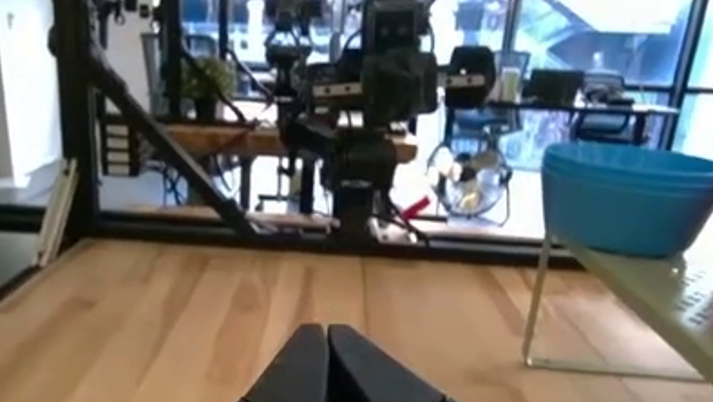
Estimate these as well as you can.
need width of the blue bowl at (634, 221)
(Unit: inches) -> 1.8 in
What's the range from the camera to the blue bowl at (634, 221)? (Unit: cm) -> 38.2 cm
